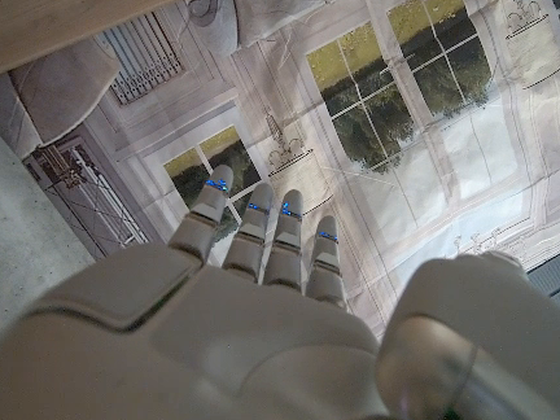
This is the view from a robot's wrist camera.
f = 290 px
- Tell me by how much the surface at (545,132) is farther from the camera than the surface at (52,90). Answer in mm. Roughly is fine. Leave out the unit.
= 87
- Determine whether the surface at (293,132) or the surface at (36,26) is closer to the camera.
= surface at (36,26)
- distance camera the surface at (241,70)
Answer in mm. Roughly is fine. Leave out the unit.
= 600
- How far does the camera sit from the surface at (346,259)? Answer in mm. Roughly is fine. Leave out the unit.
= 646
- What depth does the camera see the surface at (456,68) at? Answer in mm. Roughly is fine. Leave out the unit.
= 596
